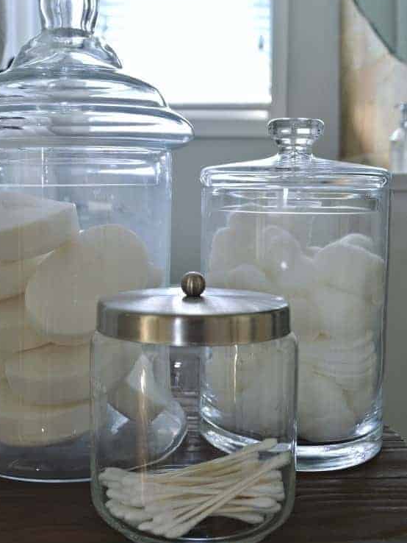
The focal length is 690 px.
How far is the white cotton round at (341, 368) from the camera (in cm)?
58.3
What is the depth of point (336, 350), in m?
0.582
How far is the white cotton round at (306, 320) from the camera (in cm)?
57.9
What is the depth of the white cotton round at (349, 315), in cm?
57.9
